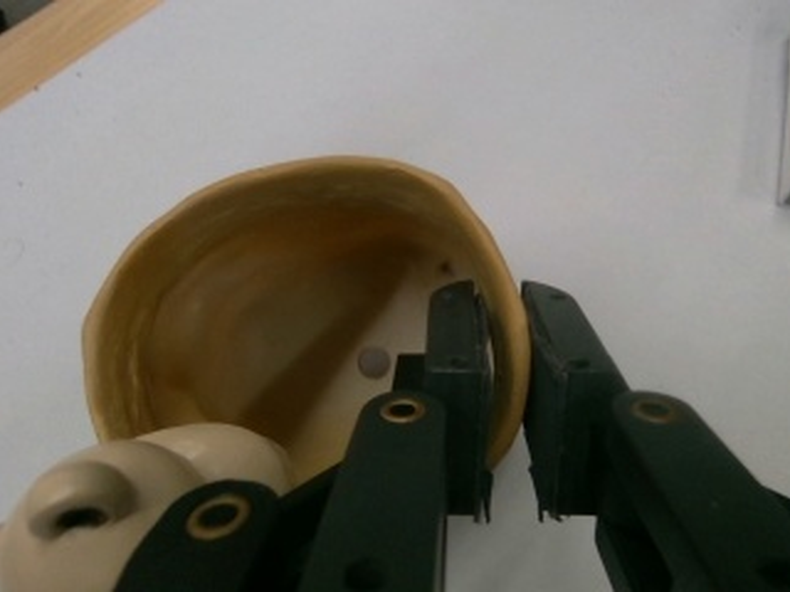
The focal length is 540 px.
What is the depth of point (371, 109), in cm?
22.5
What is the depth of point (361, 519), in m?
0.06
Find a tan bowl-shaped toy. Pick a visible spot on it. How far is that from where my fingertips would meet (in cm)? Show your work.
Where the fingertips would meet: at (488, 331), depth ≈ 11.4 cm
Tan bowl-shaped toy: at (292, 307), depth ≈ 15.7 cm
Forward = object depth - fingertip depth = 15.7 - 11.4 = 4.3 cm
Right of the fingertips ≈ -5.4 cm
Down from the fingertips ≈ -0.4 cm
Straight-line distance = sqrt(forward^2 + right^2 + down^2) = sqrt(4.3^2 + (-5.4)^2 + (-0.4)^2) = 6.9 cm
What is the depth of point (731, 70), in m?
0.21
